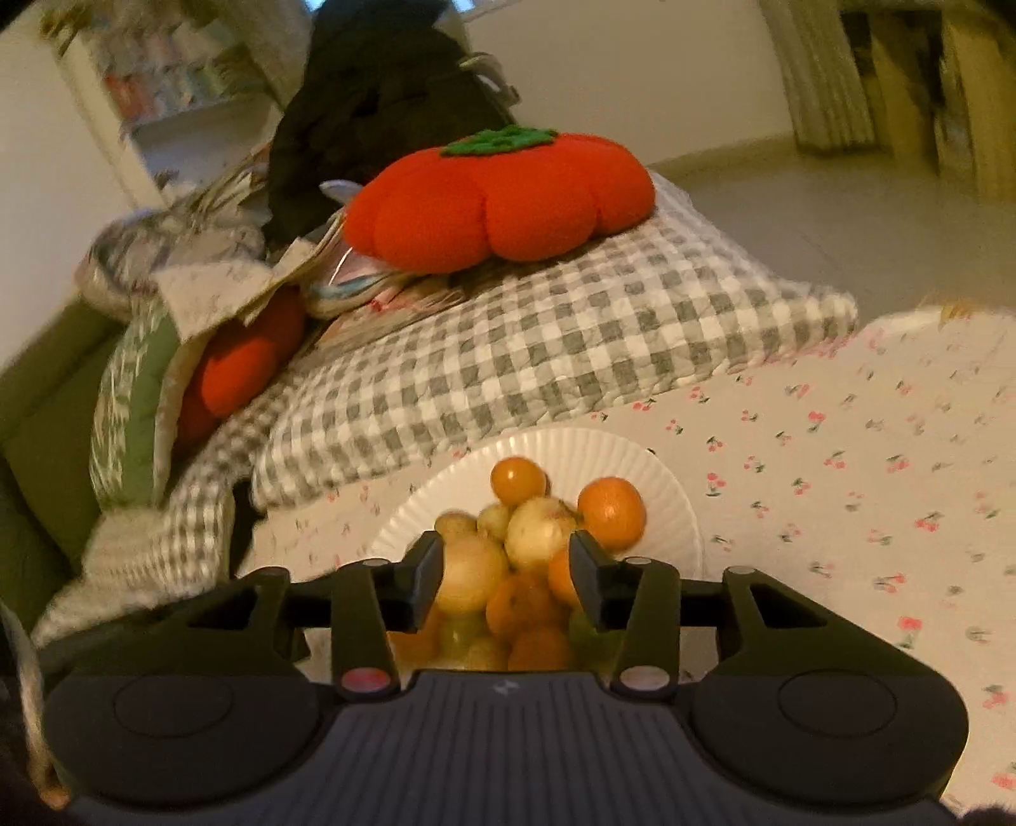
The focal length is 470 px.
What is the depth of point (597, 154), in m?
0.430
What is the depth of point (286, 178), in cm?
93.8
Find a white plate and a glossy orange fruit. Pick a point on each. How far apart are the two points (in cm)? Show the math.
White plate: pixel (573, 457), depth ≈ 28.9 cm
Glossy orange fruit: pixel (611, 509), depth ≈ 22.0 cm
Difference across the image ≈ 2.3 cm
Depth difference = 28.9 - 22.0 = 6.9 cm
Straight-line distance = √(difference across the image² + depth difference²) = √(2.3² + 6.9²) = 7.3 cm
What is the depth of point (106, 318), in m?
0.734
